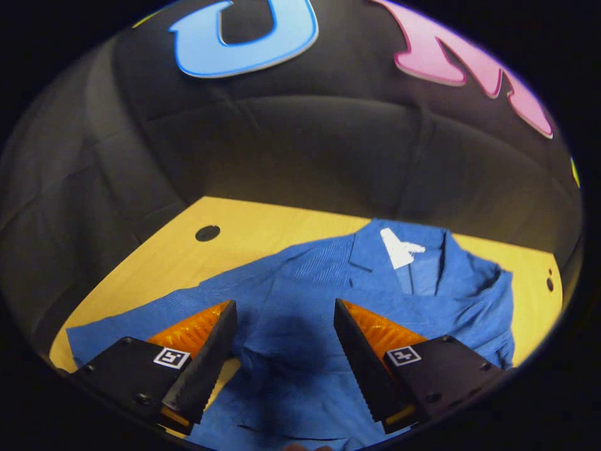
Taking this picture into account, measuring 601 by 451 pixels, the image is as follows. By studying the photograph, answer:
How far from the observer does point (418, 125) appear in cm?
25.4

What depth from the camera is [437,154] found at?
0.274 meters

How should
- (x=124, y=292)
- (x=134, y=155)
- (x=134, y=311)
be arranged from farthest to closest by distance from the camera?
(x=134, y=155) → (x=124, y=292) → (x=134, y=311)

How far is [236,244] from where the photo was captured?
1.175ft

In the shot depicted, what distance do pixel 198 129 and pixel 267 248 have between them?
1.078 feet

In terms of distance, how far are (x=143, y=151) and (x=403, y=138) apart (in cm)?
62.5

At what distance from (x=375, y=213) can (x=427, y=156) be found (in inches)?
7.03

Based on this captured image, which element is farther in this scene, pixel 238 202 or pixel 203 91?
pixel 238 202

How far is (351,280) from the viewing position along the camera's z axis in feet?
0.887

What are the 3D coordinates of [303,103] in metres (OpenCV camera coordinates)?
(0.010, -0.240, 0.290)

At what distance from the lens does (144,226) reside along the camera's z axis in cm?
49.1

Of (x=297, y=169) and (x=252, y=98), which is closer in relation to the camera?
(x=252, y=98)

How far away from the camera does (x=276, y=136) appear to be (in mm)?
352

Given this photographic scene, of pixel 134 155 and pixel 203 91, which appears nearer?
pixel 203 91

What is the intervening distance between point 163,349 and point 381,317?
0.134 m

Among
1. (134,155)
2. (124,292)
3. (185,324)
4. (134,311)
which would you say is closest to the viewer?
(185,324)

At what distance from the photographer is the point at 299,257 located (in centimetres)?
30.7

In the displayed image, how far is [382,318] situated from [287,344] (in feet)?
0.406

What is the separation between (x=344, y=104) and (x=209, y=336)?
375 millimetres

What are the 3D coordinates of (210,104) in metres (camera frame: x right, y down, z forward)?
(-0.172, -0.280, 0.304)

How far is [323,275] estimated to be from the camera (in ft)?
0.922

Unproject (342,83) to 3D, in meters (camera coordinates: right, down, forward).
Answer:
(0.076, -0.262, 0.245)

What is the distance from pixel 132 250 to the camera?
0.519 meters
